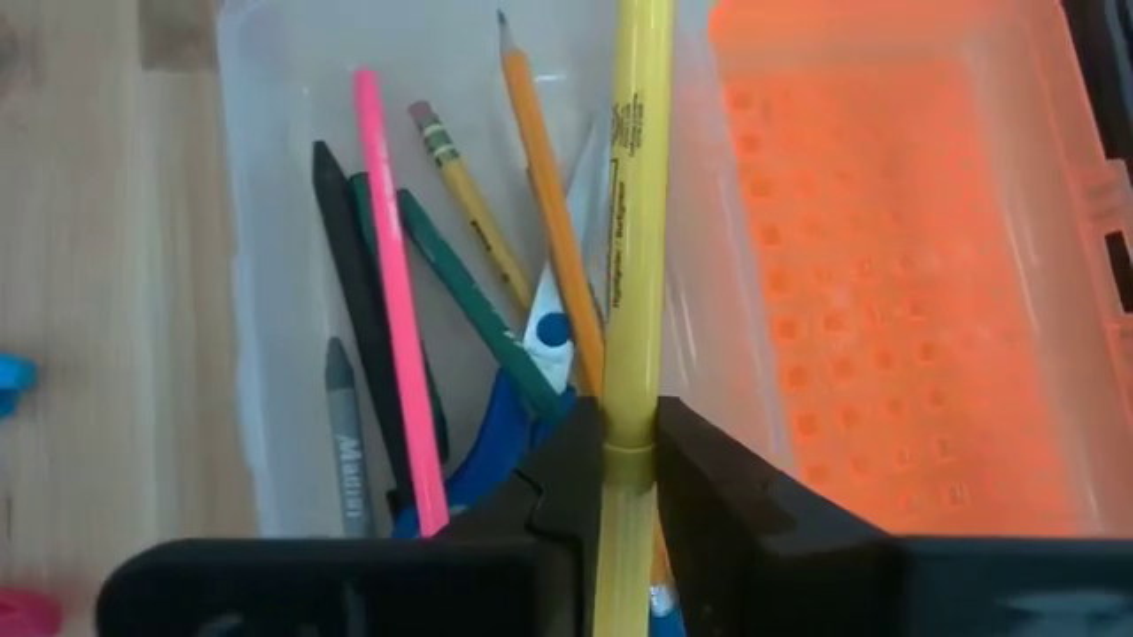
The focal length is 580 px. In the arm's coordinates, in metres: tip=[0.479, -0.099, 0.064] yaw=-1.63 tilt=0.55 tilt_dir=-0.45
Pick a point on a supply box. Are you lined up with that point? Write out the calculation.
Supply box: at (284, 266)
Going straight down, the gripper lands at: (548, 416)
Offset right in the image ≈ -0.080 m
Offset up in the image ≈ 0.044 m
Image right, in the arm's axes = (cos(yaw), sin(yaw)) = (cos(-1.63), sin(-1.63)) = (-0.059, -0.998)
Image up, in the arm's axes = (-sin(yaw), cos(yaw)) = (0.998, -0.059)
Move = offset right × image right + offset up × image up = -0.080 × (-0.059, -0.998) + 0.044 × (0.998, -0.059) = (0.049, 0.077) m
Target = tip + move = (0.479, -0.099) + (0.049, 0.077) = (0.528, -0.022) m
Distance to move = √(0.049² + 0.077²) = 0.091 m
Lined up (within 0.02 m)? 0.091 ≥ 0.02, so no
